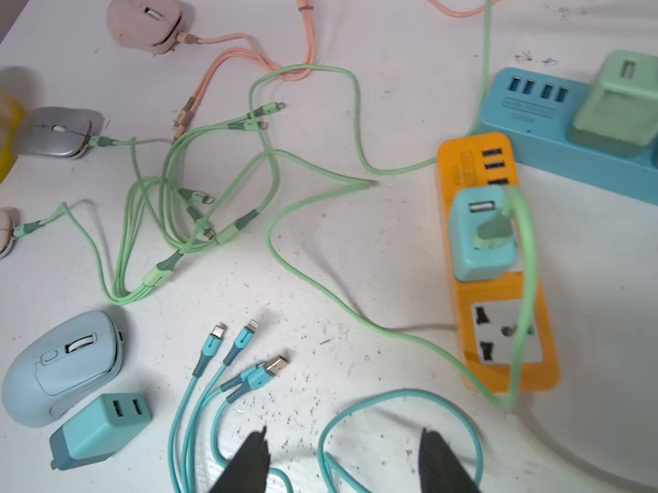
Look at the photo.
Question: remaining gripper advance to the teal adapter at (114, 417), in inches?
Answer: 3.8

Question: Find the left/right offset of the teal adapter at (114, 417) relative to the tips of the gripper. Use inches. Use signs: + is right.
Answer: -6.3

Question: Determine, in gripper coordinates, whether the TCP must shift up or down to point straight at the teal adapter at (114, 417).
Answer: down

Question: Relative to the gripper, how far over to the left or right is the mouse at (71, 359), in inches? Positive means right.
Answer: -8.3

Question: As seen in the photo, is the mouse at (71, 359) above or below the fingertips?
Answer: above

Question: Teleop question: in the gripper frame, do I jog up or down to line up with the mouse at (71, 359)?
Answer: down

